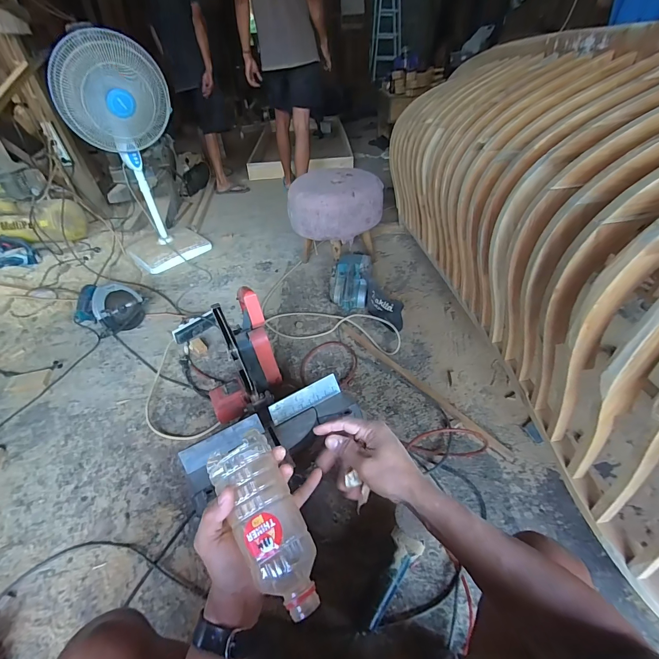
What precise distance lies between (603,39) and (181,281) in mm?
1694

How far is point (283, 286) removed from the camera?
1.64m

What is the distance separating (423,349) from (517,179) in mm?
679

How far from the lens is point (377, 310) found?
4.482 feet

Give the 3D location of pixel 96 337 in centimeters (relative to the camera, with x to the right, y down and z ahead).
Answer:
(-95.3, 3.2, 140.3)

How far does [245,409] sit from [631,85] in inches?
44.55

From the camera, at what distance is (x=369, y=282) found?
141.4 centimetres

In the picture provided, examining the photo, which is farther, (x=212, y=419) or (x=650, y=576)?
(x=212, y=419)

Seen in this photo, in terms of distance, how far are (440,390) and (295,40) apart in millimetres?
1898

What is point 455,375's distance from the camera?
3.835 feet

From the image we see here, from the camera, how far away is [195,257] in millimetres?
1818

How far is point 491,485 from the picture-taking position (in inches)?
34.96

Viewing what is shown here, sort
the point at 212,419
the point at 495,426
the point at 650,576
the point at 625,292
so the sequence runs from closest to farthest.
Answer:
the point at 625,292
the point at 650,576
the point at 495,426
the point at 212,419

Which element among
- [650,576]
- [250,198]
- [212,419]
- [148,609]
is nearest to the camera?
[650,576]

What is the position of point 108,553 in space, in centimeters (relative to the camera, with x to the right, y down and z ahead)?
(-53.2, 53.7, 82.5)

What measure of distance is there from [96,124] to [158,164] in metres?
0.67

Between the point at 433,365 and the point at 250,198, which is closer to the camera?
the point at 433,365

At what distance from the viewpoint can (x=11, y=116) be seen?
1765mm

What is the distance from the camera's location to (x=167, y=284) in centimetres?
166.1

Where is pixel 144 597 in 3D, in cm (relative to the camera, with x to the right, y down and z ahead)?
(-40.7, 58.9, 75.4)

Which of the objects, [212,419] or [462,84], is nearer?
[212,419]

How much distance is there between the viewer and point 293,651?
646 mm

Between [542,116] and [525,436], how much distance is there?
81.7 cm
